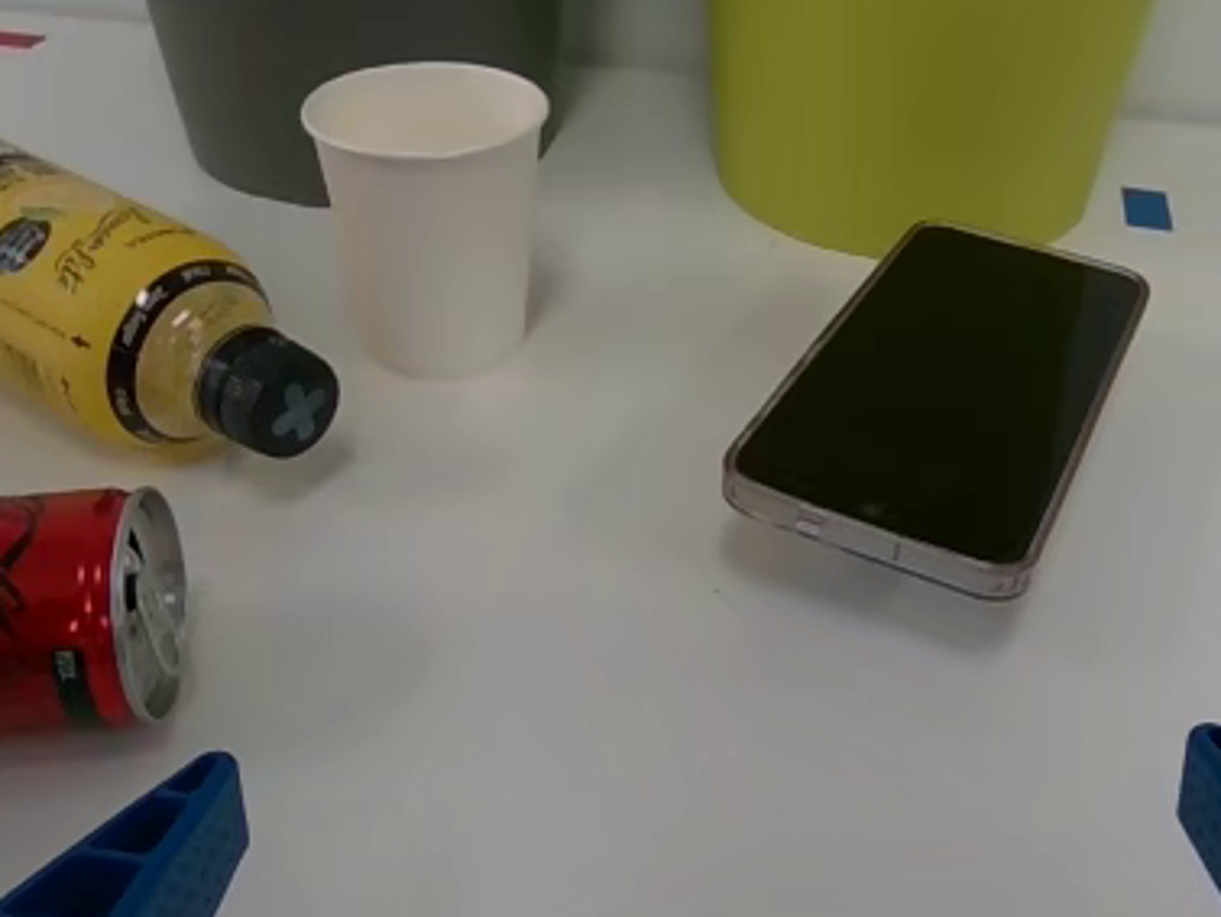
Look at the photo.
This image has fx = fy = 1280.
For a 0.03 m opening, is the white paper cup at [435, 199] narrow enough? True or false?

false

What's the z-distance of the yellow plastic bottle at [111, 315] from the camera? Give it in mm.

333 mm

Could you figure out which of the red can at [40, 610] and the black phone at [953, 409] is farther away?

the black phone

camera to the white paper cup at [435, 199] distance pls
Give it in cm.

36.1 cm

